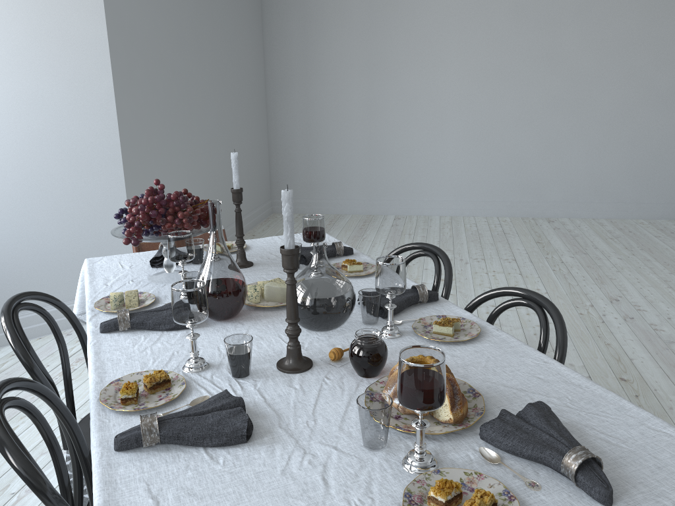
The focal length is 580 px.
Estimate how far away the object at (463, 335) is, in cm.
160.0
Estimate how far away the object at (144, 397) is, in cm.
130.1
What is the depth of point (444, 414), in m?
1.167
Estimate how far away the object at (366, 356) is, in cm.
136.4
